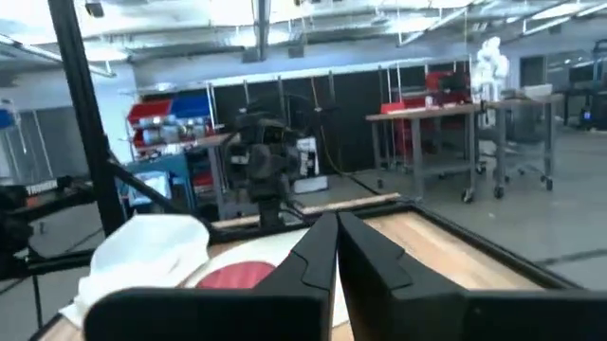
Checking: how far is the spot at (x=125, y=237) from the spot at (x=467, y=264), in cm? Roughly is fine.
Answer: The distance is about 66cm.
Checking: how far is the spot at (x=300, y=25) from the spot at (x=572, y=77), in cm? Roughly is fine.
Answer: The distance is about 451cm.
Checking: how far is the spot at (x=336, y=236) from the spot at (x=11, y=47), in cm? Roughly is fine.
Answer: The distance is about 587cm.
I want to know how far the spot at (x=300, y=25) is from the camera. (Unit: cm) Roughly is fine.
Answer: 492cm from the camera.
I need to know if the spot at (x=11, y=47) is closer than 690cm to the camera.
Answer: yes
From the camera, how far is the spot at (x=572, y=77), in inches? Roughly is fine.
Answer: The spot at (x=572, y=77) sits about 196in away.
